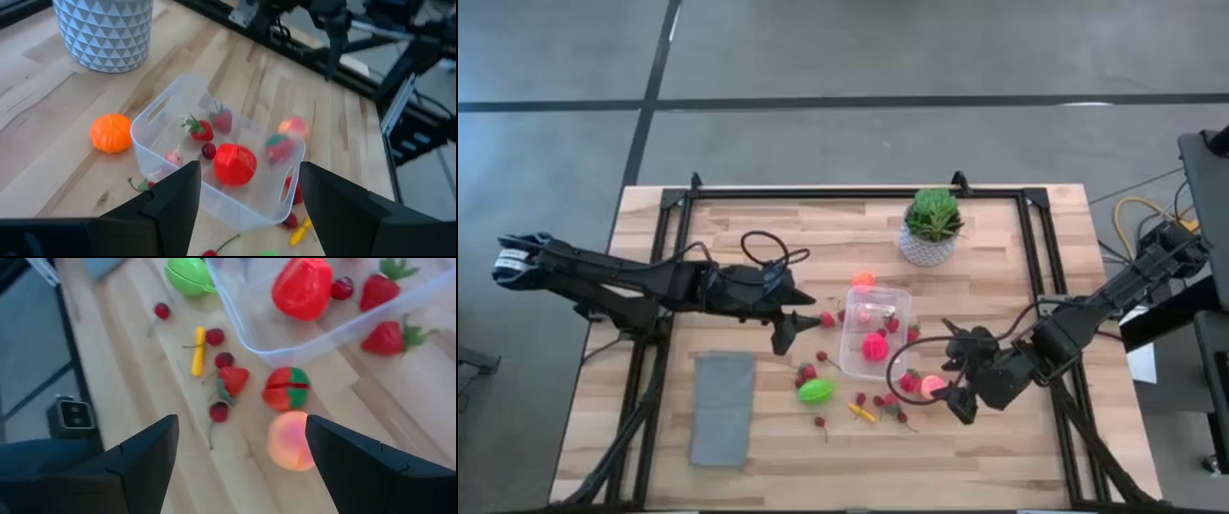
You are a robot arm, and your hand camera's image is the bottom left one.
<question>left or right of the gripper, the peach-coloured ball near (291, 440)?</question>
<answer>right</answer>
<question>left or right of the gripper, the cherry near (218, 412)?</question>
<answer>left</answer>
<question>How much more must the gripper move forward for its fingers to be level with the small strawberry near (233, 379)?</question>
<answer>14.0 centimetres</answer>
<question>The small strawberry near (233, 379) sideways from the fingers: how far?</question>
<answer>left: 0.4 centimetres</answer>
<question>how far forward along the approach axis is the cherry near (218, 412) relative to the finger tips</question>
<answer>13.3 centimetres</answer>
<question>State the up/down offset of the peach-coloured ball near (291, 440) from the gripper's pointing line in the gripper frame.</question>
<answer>down: 5.7 centimetres</answer>
